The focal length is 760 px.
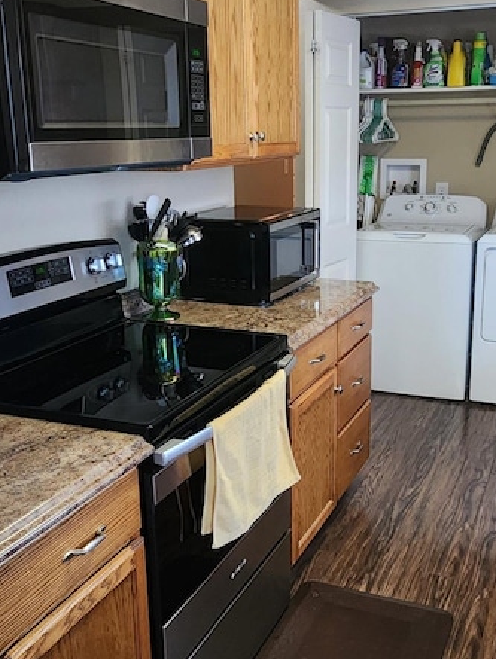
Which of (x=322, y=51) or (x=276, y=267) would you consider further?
(x=322, y=51)

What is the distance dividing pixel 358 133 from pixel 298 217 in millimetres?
1307

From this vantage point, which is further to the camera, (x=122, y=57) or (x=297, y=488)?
(x=297, y=488)

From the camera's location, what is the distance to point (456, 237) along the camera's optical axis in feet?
12.6

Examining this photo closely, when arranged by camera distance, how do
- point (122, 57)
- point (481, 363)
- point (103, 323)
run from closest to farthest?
point (122, 57), point (103, 323), point (481, 363)

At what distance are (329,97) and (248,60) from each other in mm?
961

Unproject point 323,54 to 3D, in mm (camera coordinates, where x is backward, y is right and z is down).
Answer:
(-3236, 323, -1162)

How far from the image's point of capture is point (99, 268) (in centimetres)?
223

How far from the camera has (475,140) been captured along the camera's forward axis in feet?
14.0

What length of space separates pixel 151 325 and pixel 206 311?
25 cm

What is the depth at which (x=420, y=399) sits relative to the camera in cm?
407

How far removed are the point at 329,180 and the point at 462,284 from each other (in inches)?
37.1

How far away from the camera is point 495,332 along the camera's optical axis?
12.6ft

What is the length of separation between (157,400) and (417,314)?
2607 mm

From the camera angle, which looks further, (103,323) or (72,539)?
(103,323)

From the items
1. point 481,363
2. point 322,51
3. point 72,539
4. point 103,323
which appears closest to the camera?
point 72,539

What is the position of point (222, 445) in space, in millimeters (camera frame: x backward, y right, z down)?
(-1702, -55, 259)

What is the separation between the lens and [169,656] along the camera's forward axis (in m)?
1.61

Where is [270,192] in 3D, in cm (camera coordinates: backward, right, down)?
(-321, 10, -57)

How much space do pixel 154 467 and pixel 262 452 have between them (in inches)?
18.3

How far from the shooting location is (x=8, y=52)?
1.47 m

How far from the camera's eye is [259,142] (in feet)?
8.49

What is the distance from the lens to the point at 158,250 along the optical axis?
7.57ft
